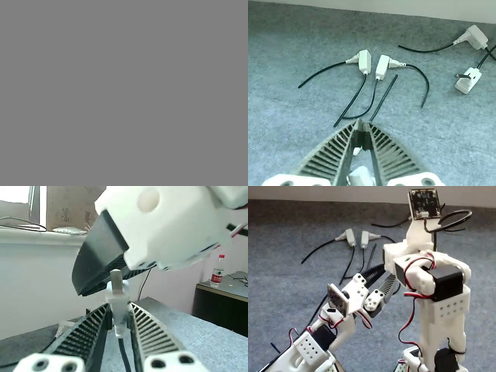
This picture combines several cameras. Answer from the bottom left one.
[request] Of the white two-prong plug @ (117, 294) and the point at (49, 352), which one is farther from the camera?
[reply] the white two-prong plug @ (117, 294)
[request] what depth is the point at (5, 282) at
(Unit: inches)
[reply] 17.4 in
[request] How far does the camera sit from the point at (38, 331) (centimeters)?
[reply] 52.9 cm
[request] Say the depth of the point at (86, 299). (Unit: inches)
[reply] 23.1 in
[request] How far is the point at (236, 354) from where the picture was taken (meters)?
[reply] 0.508 m
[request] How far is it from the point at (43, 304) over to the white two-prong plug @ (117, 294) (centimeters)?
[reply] 46.1 cm
